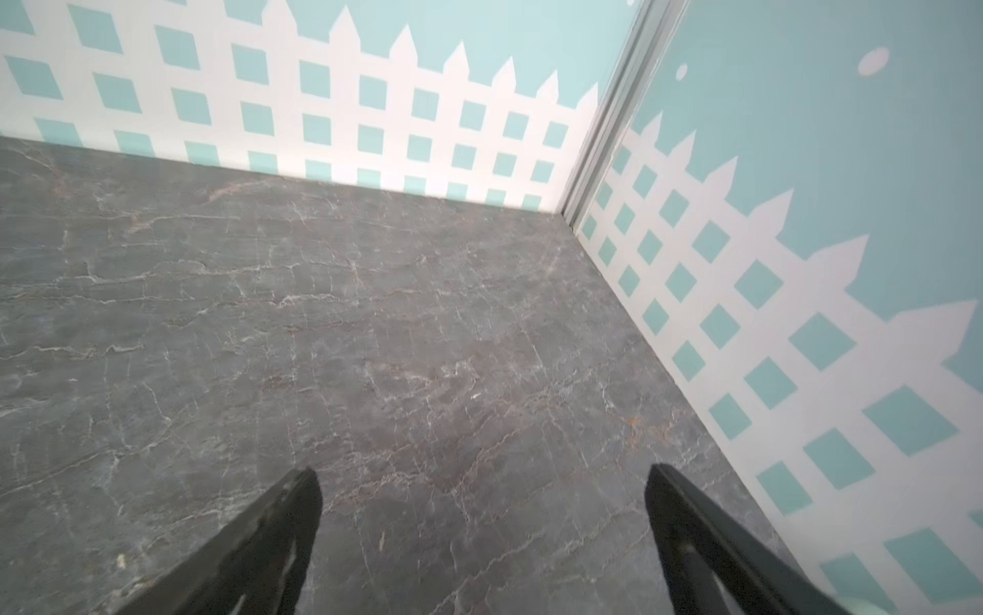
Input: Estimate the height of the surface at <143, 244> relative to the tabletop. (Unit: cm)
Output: 0
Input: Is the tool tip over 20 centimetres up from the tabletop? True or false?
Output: False
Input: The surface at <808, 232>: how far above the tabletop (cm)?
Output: 14
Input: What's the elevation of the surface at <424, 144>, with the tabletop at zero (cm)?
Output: 4
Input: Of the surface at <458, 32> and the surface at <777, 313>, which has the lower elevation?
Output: surface at <777, 313>
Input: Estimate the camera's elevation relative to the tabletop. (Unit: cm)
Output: 21
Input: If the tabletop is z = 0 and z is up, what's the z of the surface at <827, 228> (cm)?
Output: 15
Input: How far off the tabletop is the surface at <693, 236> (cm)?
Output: 8
